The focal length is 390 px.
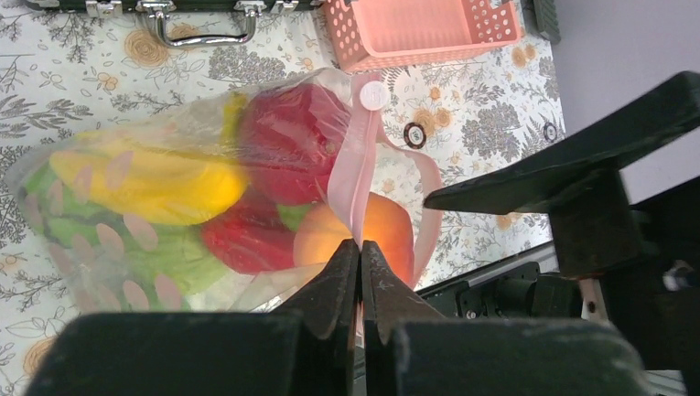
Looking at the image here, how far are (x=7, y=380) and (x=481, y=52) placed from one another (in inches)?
27.20

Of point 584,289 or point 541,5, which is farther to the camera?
point 541,5

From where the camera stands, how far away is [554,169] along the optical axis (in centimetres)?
17.3

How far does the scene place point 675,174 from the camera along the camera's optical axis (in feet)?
2.186

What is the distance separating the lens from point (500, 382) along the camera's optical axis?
0.098 ft

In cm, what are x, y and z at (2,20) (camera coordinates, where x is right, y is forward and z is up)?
(-30.3, 35.3, 15.5)

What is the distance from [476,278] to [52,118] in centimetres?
56.5

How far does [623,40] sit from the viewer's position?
2.291 ft

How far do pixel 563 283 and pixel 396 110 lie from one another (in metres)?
0.328

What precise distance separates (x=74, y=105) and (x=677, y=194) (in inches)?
18.08

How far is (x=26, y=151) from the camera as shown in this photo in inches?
13.91

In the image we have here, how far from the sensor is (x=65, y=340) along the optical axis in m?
0.034

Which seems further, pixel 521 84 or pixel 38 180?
pixel 521 84

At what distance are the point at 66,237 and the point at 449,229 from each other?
1.539 ft

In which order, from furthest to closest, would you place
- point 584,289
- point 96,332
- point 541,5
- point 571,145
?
1. point 541,5
2. point 584,289
3. point 571,145
4. point 96,332

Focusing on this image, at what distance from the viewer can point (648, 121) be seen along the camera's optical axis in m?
0.153

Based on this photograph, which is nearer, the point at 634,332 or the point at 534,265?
the point at 634,332

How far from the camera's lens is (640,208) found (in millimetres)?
180

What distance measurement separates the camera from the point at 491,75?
0.673m

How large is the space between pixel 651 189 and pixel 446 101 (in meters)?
0.441

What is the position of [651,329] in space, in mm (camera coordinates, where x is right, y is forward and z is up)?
(137, 171, -60)

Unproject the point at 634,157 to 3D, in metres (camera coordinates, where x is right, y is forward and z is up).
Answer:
(0.125, 0.166, 0.018)

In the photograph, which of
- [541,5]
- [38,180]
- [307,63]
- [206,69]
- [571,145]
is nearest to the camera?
[571,145]
